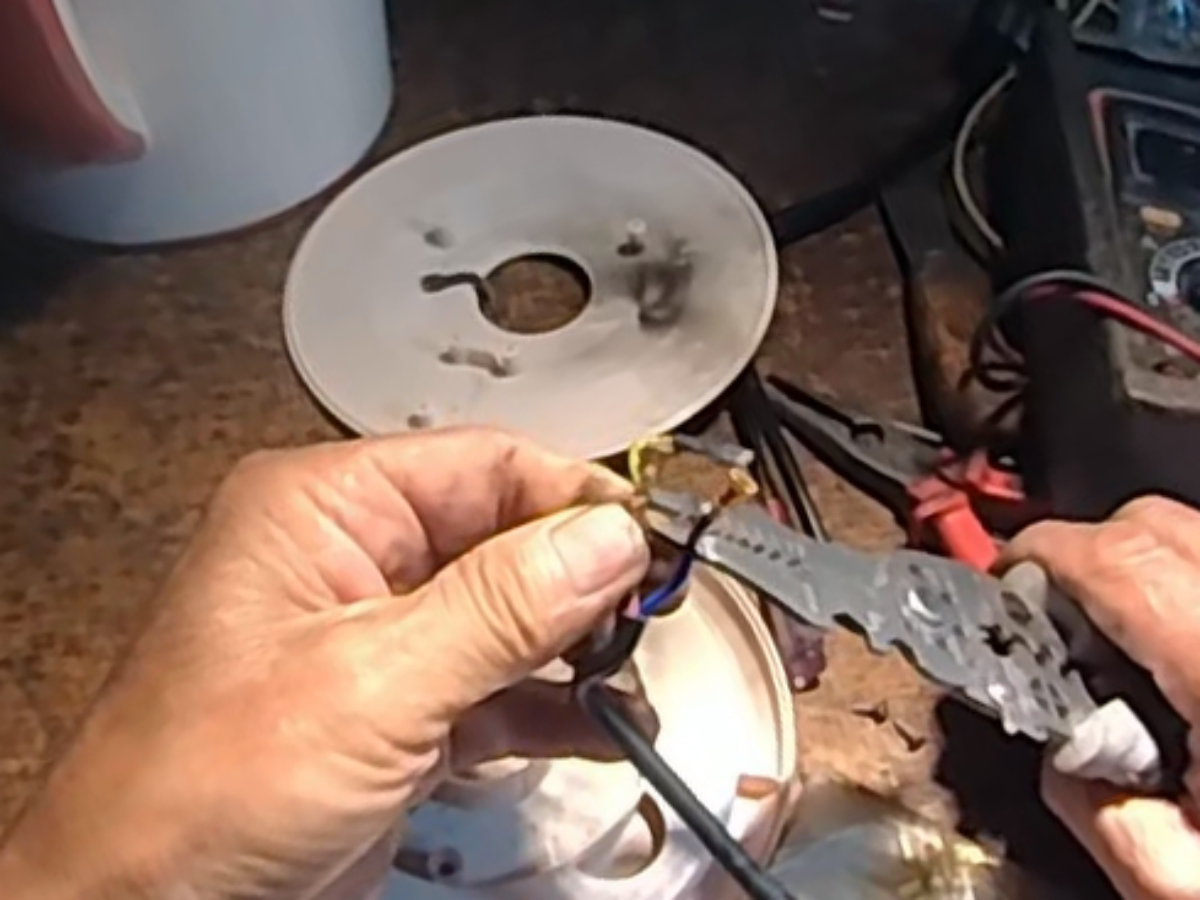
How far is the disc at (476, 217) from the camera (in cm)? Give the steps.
Opposite edges: (283, 288), (778, 288)
Real size ≈ 15.7 cm
Size in the image = 778 − 283 = 495 px
Focal length ≈ 1460 px
Depth = focal length × real size / size in the image = 1460 × 15.7 / 495 = 46.3 cm
